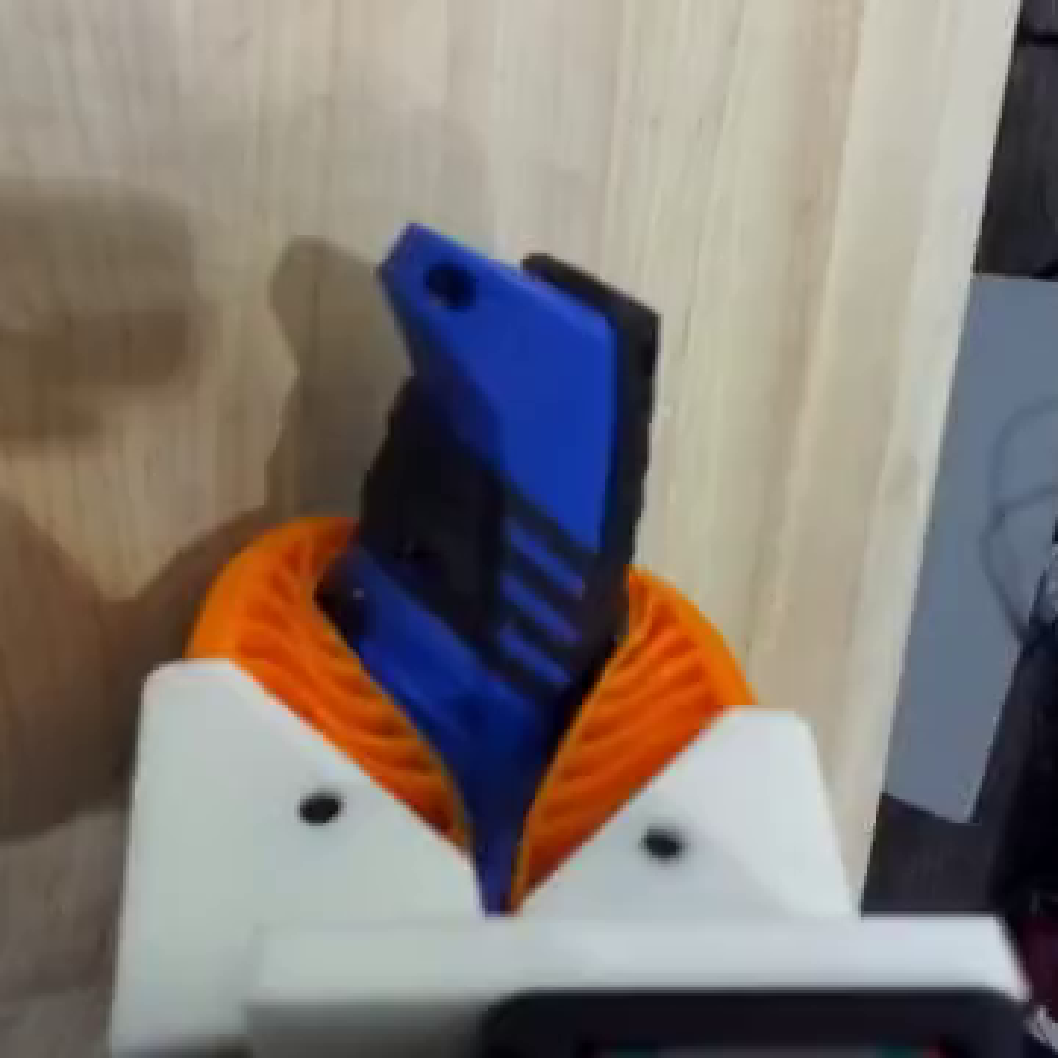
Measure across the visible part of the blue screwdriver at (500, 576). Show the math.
Real span: about 4.4 cm
Endpoints: (349, 550), (621, 597)
Span in pixels = sqrt((621 - 349)^2 + (597 - 550)^2) = 276 px
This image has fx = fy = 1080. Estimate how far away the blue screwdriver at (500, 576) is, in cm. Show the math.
Depth = focal length * real span / span in pixels = 1080 * 4.4 / 276 = 17.2 cm
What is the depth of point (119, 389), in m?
0.172
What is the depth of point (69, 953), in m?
0.192
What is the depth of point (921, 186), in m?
0.321
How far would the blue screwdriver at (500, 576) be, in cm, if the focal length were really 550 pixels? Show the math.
Depth = focal length * real span / span in pixels = 550 * 4.4 / 276 = 8.8 cm
